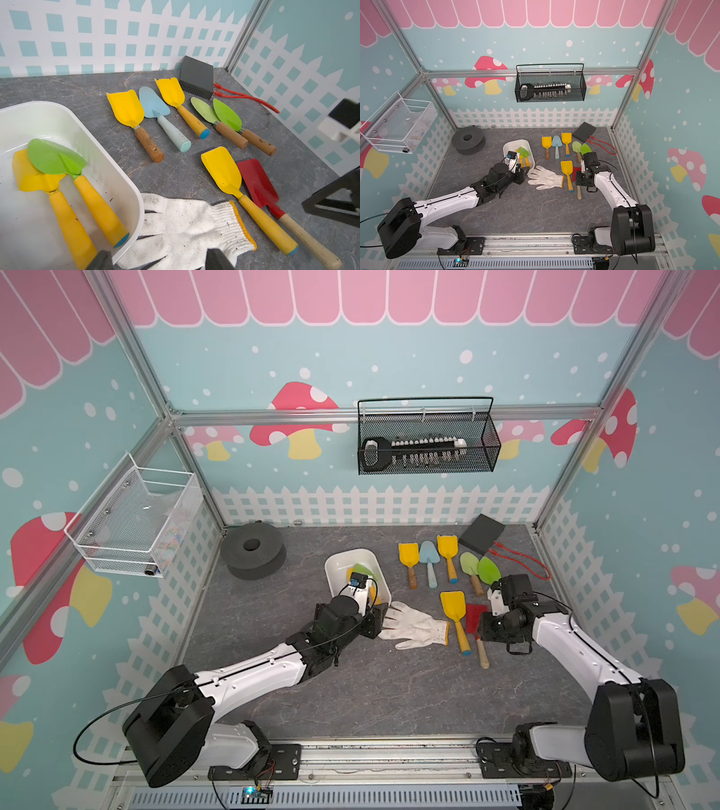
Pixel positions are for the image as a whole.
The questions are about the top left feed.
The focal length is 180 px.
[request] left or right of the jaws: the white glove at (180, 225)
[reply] right
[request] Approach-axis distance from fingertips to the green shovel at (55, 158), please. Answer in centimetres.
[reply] 17.2 cm
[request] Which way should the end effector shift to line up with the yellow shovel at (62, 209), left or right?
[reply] left
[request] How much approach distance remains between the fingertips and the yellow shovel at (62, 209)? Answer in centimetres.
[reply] 11.4 cm
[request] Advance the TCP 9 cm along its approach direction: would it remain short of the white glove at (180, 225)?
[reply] yep
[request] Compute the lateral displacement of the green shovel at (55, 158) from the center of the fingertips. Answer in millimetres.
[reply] left by 145 mm
